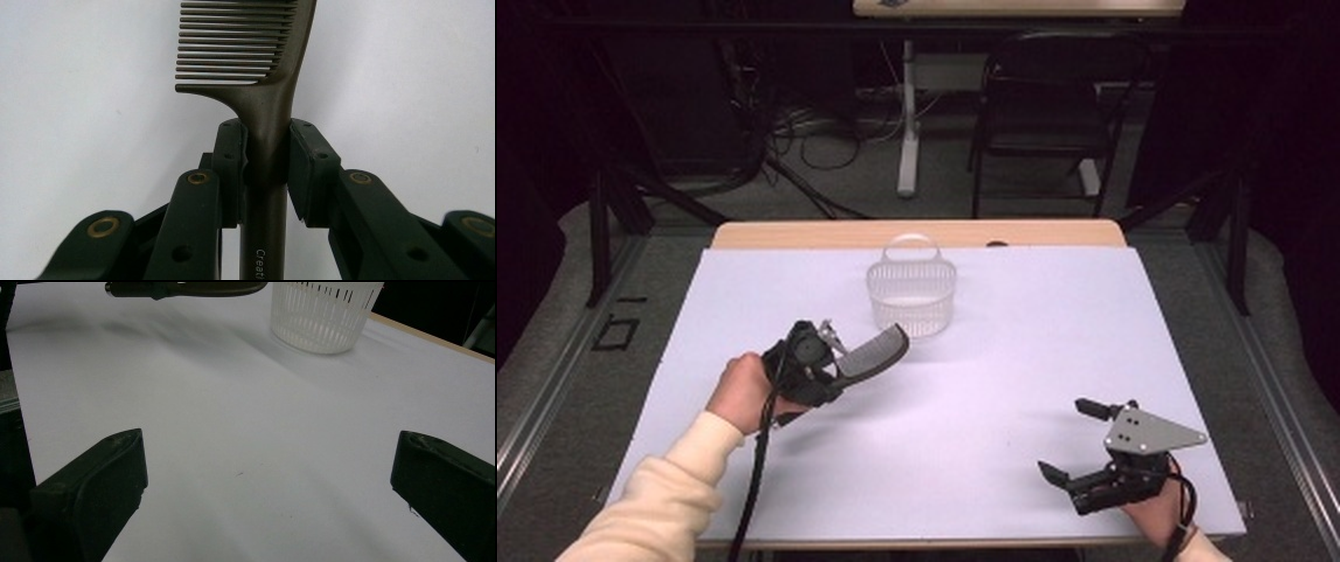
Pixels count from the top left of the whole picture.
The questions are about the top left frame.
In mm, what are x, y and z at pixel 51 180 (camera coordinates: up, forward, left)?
(-26, 162, 127)

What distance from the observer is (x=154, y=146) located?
0.524 ft

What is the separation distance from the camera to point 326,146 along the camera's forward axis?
0.085 metres

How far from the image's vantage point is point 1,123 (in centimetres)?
16.6

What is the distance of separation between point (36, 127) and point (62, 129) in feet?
0.058

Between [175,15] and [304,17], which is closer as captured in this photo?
[304,17]

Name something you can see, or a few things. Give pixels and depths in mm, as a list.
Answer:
- dark comb (257, 64): 97 mm

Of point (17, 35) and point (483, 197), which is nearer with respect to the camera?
point (483, 197)

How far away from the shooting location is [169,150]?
15.9 centimetres

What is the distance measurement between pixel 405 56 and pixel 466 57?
3.5 cm

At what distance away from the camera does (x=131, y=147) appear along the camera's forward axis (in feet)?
0.527

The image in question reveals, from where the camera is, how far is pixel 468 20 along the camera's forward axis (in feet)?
0.501

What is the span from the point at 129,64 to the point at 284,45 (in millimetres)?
113

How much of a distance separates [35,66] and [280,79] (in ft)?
0.560

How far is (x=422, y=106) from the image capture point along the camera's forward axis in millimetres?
152

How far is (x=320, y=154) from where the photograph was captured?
0.261 feet

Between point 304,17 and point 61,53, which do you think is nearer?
point 304,17

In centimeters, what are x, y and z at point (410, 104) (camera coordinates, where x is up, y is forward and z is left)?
(2.2, 15.2, -9.8)
